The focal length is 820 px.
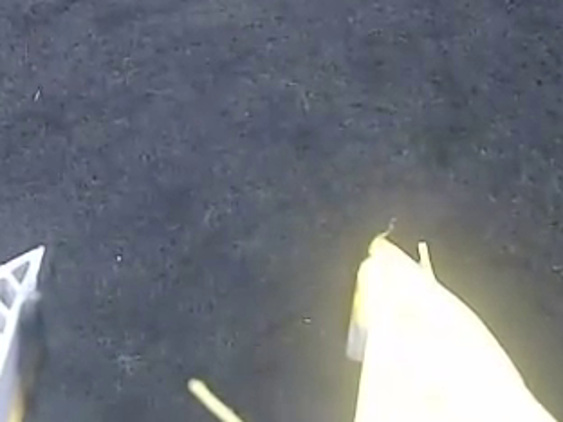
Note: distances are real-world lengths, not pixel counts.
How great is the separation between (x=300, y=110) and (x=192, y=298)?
2.38 inches

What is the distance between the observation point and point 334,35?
0.772 ft

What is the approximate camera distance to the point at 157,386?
18.9 cm

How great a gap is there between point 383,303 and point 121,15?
13.0cm

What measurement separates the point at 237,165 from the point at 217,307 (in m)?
0.038

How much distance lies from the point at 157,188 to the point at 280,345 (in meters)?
0.048

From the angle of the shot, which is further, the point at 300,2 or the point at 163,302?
the point at 300,2

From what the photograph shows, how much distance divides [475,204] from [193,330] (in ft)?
0.280

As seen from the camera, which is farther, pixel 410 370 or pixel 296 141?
pixel 296 141

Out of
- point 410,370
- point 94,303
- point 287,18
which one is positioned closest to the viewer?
point 410,370

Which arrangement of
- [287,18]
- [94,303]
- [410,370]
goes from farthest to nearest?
[287,18], [94,303], [410,370]

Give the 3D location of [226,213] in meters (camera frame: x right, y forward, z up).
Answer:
(-0.014, 0.207, -0.001)

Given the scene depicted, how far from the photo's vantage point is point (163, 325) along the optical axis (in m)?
0.193

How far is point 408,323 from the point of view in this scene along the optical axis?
113 millimetres

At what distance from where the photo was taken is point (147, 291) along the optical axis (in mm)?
194

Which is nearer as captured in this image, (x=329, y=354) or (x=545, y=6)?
(x=329, y=354)

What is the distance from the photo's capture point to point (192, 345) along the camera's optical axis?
19.4cm

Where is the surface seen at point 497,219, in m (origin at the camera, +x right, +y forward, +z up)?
(0.056, 0.232, -0.002)

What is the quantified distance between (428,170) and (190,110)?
66mm

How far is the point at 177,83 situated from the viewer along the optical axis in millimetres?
214

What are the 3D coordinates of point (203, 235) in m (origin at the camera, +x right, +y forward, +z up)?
(-0.019, 0.204, -0.006)

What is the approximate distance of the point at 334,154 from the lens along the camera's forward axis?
22.3 centimetres

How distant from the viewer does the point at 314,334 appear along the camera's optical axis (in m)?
0.205
